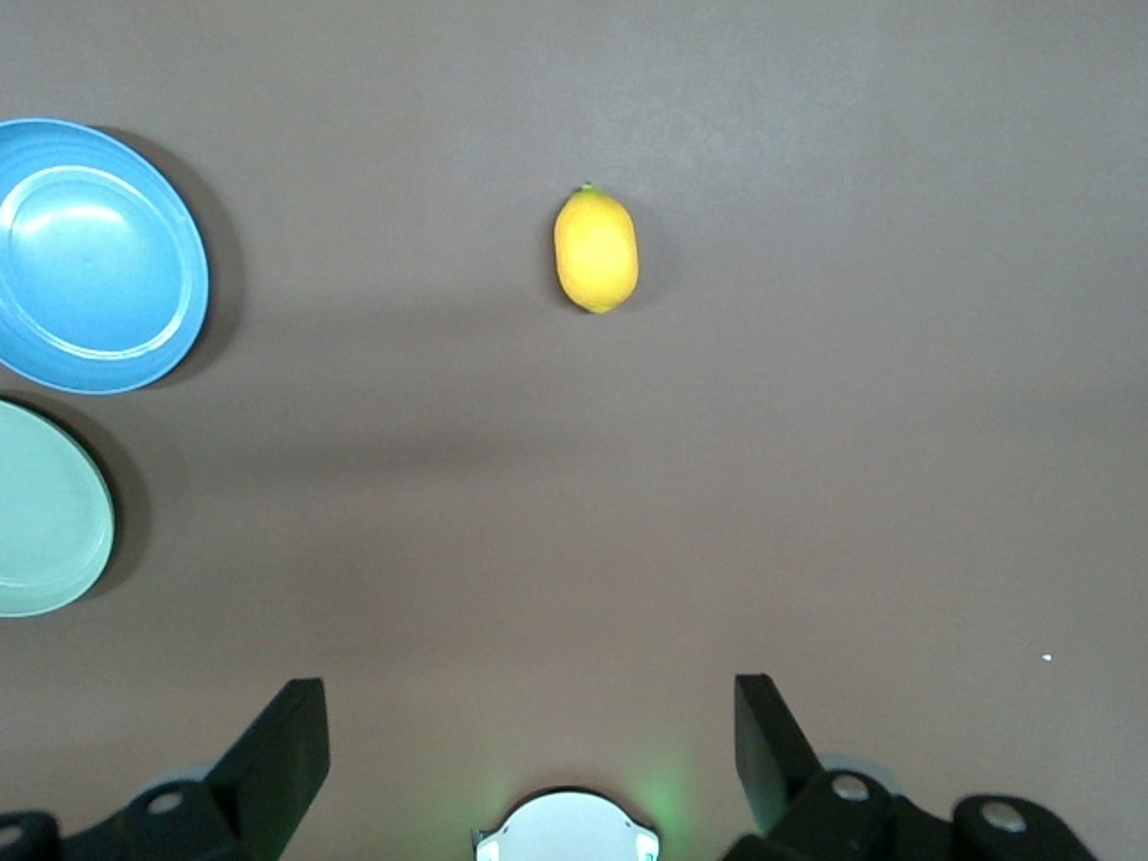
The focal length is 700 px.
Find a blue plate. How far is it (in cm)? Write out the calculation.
Pixel: (101, 246)
Edge pixels: (104, 135), (104, 391)
Size in pixels = 391 − 135 = 256 px
True size ≈ 18.8 cm
Distance = focal length × true size ÷ size in pixels = 700 × 18.8 ÷ 256 = 51.4 cm
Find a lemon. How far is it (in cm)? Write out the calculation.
Pixel: (596, 243)
Edge pixels: (591, 185), (601, 312)
Size in pixels = √((601 − 591)² + (312 − 185)²) = 127 px
True size ≈ 9.1 cm
Distance = focal length × true size ÷ size in pixels = 700 × 9.1 ÷ 127 = 50.2 cm
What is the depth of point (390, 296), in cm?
54.2
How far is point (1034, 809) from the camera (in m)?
0.10
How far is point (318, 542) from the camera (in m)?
0.60
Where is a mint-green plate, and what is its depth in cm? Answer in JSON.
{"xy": [58, 515], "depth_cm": 57.5}
